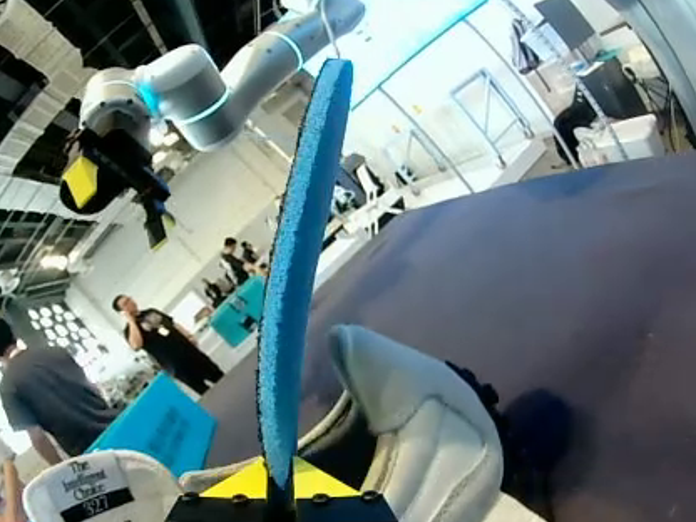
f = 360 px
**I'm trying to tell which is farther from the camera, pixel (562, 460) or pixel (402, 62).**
I'd go with pixel (402, 62).

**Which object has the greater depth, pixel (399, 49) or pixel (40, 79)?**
It would be pixel (40, 79).

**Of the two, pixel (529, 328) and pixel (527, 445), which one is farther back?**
Pixel (529, 328).

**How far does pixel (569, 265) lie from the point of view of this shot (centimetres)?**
It's 25.3 cm away.

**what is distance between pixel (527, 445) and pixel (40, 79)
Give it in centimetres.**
Roughly 570.3 cm in a straight line.

